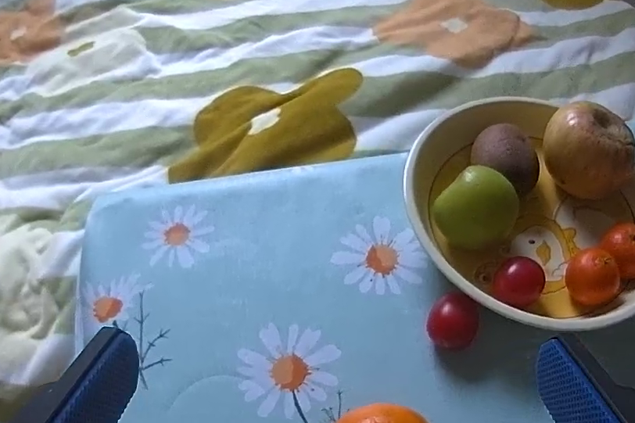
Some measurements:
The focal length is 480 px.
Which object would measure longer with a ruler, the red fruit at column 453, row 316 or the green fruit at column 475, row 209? The green fruit
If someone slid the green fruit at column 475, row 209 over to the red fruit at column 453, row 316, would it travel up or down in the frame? Down
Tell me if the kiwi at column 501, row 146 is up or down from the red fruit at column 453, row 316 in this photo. Up
